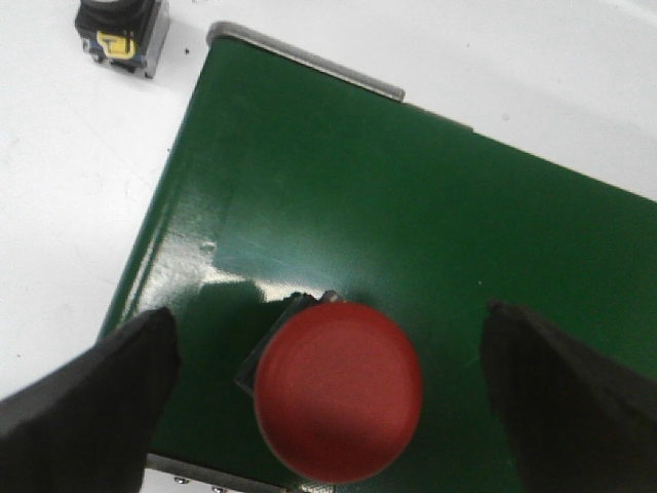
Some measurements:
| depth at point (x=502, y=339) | 10.8 cm. |
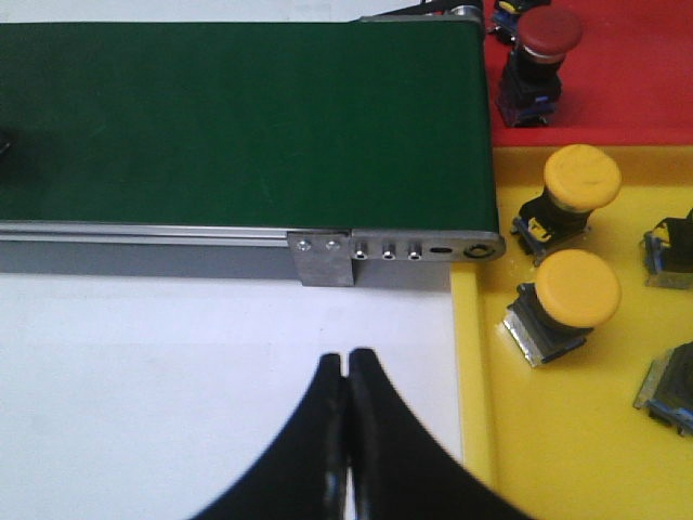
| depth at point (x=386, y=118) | 30.9 cm. |
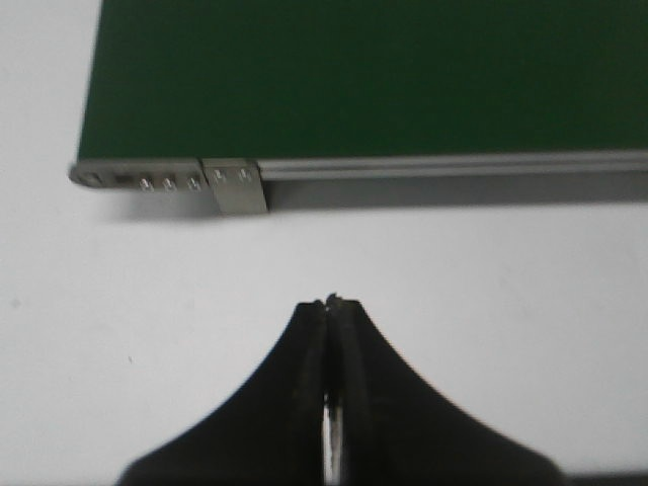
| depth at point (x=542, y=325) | 33.2 cm. |
